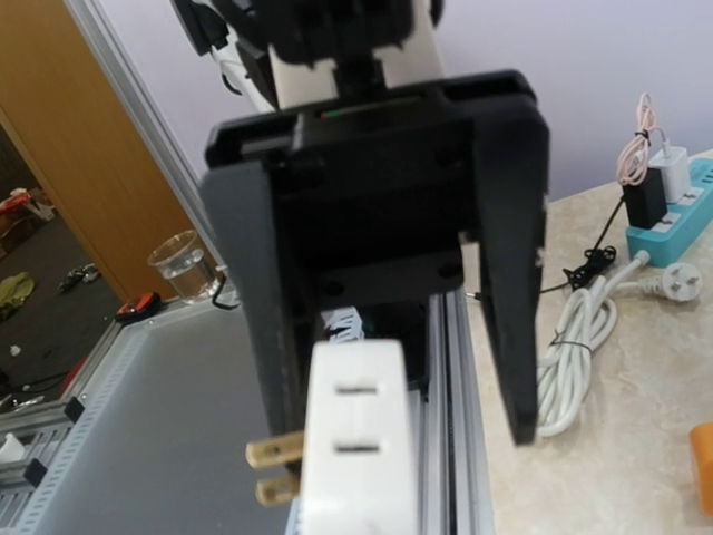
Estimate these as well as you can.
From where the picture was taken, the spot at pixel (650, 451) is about 14 inches away.
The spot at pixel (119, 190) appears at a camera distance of 55 inches.
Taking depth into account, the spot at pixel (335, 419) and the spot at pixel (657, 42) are 27 inches apart.
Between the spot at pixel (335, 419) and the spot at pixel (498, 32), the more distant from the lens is the spot at pixel (498, 32).
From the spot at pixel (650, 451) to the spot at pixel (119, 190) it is 54 inches.
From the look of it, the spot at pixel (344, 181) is 6 inches from the camera.
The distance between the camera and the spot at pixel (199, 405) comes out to 25 inches.
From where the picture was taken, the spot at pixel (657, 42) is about 24 inches away.
